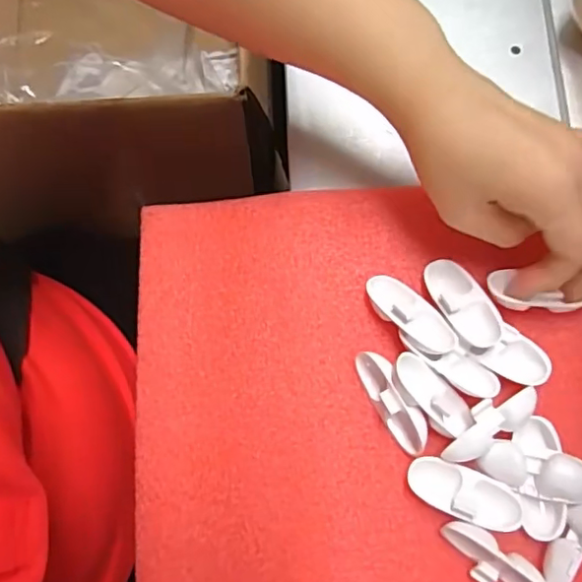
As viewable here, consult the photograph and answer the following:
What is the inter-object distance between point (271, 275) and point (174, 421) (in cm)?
9.7

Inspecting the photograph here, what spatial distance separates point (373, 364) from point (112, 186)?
317 mm

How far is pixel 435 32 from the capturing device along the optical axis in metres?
0.261

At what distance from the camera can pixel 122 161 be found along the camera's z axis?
49.6 cm

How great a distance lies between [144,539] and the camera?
12.18 inches

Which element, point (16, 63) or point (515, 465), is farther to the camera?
point (16, 63)

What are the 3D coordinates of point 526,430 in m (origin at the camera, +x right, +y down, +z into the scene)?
(0.122, 0.073, 0.287)

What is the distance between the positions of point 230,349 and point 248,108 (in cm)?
24.7

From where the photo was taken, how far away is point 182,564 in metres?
0.302

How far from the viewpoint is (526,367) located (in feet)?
0.979

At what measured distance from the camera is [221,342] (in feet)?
1.073

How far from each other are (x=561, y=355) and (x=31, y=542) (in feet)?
0.901

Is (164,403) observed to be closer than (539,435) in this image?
No

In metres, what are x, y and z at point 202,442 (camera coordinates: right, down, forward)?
(-0.047, 0.083, 0.314)

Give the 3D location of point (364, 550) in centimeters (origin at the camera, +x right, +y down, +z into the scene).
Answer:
(3.8, 13.3, 28.8)

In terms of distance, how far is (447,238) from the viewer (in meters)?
0.320

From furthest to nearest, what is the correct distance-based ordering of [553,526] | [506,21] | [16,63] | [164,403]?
[16,63] → [506,21] → [164,403] → [553,526]

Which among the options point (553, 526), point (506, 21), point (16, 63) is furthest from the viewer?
point (16, 63)

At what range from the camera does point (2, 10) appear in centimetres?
60.1

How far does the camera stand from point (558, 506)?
0.276 meters

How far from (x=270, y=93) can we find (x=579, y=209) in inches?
12.36

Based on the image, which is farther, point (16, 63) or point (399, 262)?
point (16, 63)

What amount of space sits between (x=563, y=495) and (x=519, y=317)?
9.3 centimetres
